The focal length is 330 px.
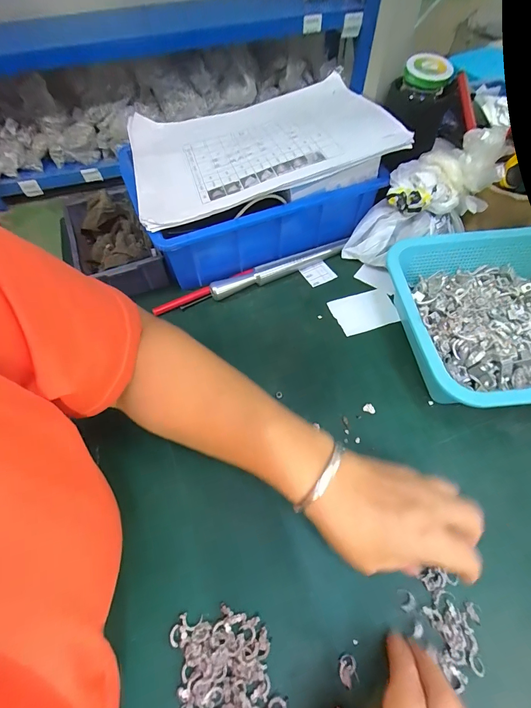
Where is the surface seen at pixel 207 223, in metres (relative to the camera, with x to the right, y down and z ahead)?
(-0.064, -0.143, 0.360)

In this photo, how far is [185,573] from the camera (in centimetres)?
27.1

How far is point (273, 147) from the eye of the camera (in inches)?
15.39

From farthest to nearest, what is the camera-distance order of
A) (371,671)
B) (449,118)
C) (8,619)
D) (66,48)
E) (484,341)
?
(66,48), (449,118), (484,341), (371,671), (8,619)

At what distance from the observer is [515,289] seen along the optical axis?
1.195ft

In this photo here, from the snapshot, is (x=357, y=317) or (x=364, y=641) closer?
(x=364, y=641)

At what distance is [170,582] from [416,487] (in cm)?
20.7

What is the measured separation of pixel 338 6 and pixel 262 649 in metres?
1.92

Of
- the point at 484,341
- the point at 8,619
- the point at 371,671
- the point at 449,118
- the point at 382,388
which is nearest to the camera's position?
the point at 8,619

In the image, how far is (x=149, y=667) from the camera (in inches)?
9.34

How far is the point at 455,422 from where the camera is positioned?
33.0cm

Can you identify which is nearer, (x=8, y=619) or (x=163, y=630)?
(x=8, y=619)

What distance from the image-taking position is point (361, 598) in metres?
0.26

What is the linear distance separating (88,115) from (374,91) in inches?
99.27

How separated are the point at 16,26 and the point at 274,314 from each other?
2.05 m

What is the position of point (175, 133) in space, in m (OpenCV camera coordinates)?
(-0.125, -0.307, 0.458)

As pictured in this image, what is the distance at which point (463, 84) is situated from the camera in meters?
0.34

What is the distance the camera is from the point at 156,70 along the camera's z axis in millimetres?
1802

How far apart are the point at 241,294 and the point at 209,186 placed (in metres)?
0.13

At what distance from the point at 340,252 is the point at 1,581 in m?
0.43

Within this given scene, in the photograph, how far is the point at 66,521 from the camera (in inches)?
6.96

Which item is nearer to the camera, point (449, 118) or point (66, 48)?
point (449, 118)

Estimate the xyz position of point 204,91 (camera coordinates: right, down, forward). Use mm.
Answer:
(-326, -1396, 1752)
